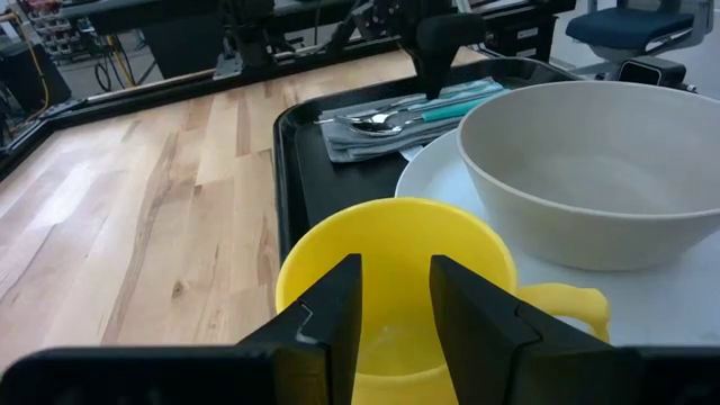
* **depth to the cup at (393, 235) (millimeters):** 184
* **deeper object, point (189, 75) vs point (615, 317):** point (189, 75)
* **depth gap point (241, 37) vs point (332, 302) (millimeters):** 536
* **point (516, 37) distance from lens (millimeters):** 743
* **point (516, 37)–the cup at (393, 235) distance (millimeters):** 731
